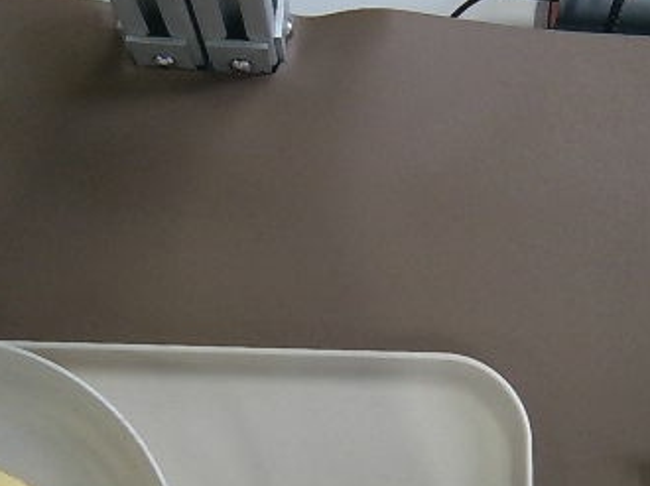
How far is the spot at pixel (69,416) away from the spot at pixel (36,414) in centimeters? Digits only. 1.5
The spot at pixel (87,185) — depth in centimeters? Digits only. 39.5
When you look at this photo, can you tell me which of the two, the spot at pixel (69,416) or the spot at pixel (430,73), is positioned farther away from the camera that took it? spot at pixel (430,73)
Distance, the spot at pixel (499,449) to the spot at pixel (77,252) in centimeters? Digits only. 19.2
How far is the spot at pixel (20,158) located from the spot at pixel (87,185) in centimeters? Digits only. 3.2
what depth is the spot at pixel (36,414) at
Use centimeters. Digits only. 35.4
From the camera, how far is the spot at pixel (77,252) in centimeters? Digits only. 38.7
